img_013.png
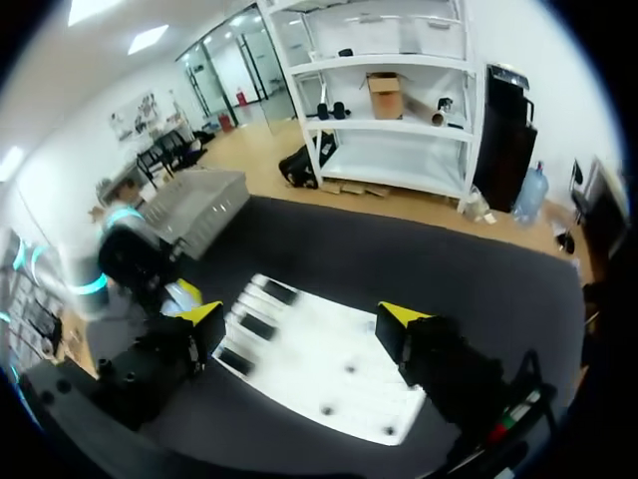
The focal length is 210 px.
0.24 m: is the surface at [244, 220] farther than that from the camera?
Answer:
Yep.
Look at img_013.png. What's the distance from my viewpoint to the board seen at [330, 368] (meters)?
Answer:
0.219 m.
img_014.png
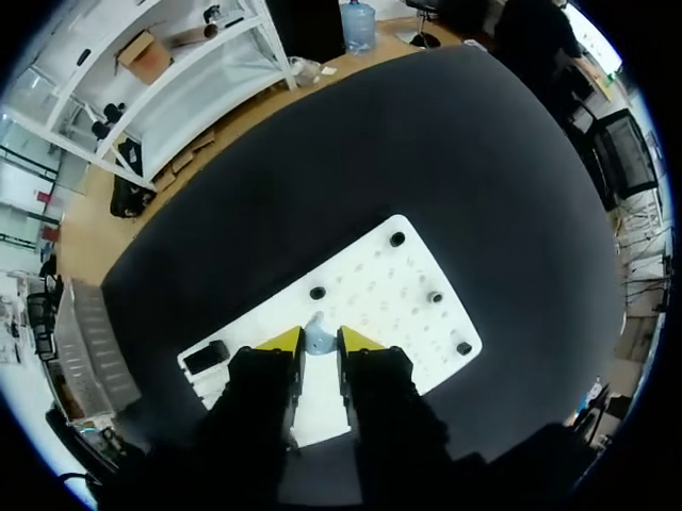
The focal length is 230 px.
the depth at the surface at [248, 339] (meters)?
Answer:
0.196 m.
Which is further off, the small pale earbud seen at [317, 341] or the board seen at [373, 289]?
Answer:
The board.
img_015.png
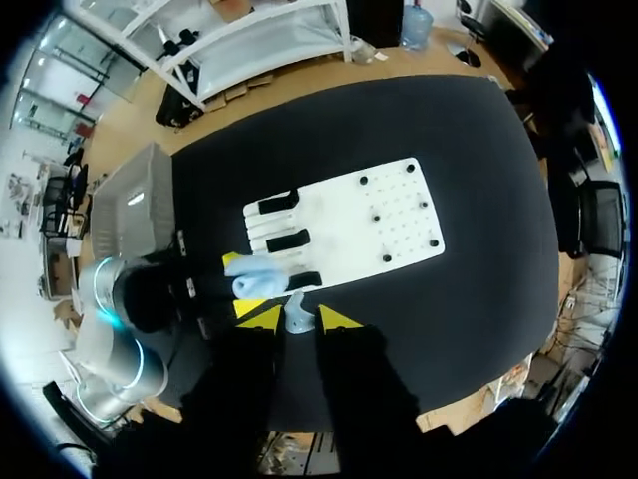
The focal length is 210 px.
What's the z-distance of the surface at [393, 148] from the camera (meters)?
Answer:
0.306 m.
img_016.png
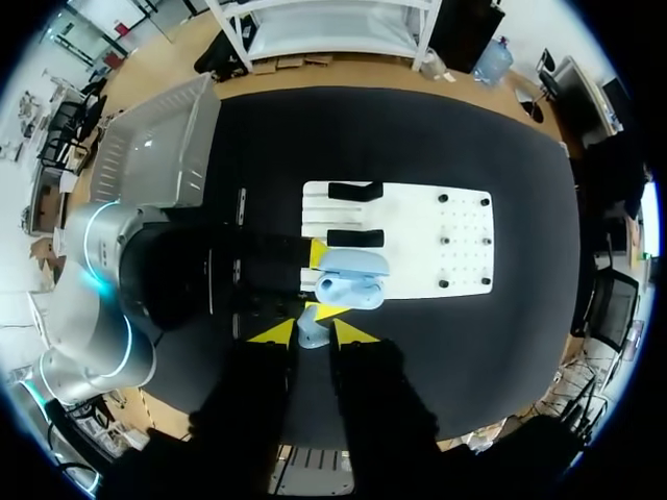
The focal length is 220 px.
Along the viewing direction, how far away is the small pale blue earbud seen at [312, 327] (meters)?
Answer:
0.102 m.
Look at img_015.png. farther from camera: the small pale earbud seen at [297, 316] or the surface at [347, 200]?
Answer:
The surface at [347, 200].
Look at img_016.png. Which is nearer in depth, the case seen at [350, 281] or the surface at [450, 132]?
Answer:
The case seen at [350, 281].
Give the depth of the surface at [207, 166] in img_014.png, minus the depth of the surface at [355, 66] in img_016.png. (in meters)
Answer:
-0.831 m.
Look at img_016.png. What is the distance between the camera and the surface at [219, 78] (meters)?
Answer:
1.109 m.
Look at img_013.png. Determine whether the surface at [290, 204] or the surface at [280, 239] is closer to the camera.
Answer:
The surface at [280, 239].
